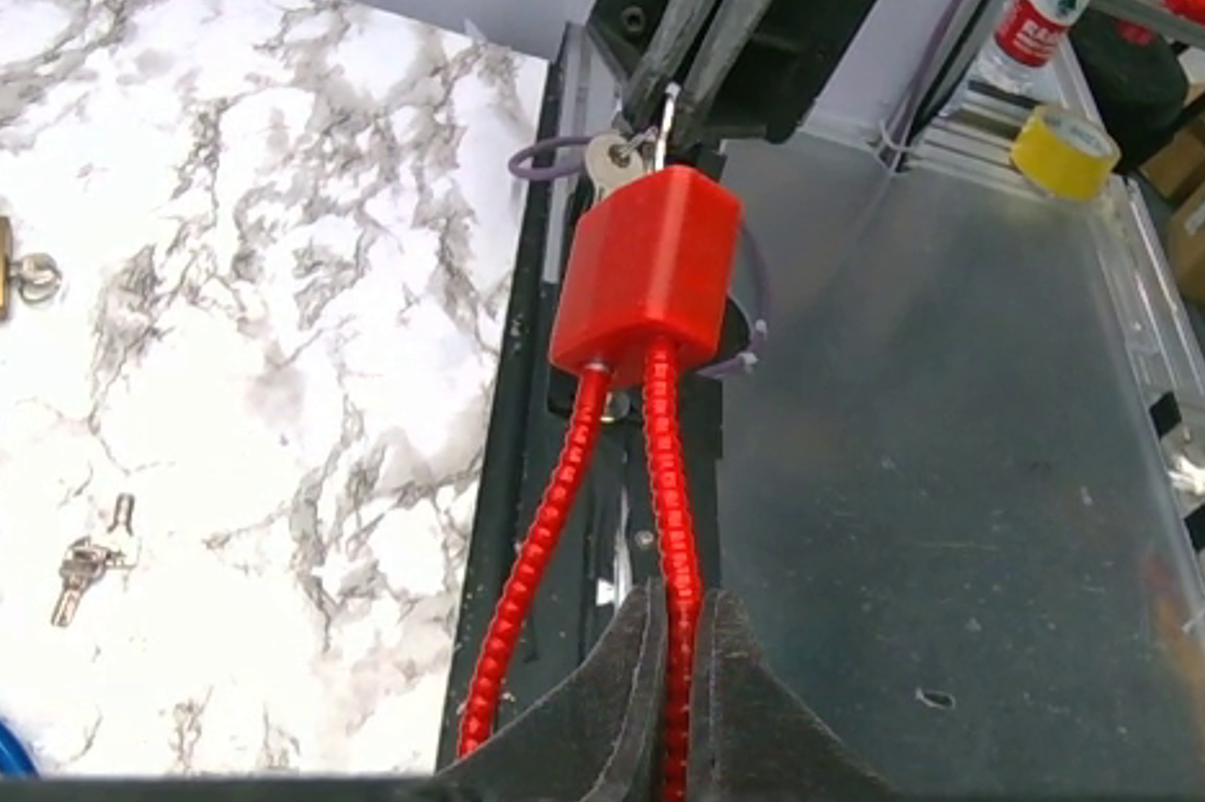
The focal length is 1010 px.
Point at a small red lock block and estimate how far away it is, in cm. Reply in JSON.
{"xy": [654, 251], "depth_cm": 16.4}
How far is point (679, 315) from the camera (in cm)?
16.3
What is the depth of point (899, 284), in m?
0.810
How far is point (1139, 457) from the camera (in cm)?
79.7
